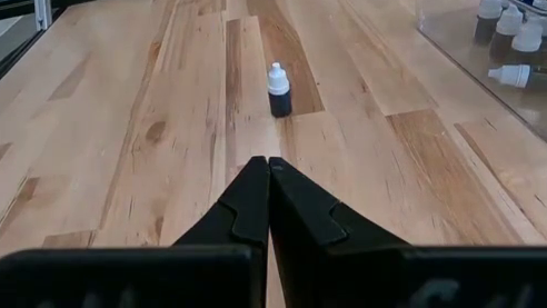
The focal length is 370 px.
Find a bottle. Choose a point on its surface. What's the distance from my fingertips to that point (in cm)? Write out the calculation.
Where the fingertips would meet: at (265, 171), depth ≈ 10.9 cm
Bottle: at (278, 81), depth ≈ 30.2 cm
Forward = object depth − fingertip depth = 30.2 − 10.9 = 19.3 cm
Right of the fingertips ≈ 3.0 cm
Down from the fingertips ≈ -4.1 cm
Straight-line distance = √(forward² + right² + down²) = √(19.3² + 3.0² + (-4.1)²) = 20.0 cm
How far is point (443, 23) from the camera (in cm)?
35.7
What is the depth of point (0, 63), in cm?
53.8
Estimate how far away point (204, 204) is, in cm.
25.9
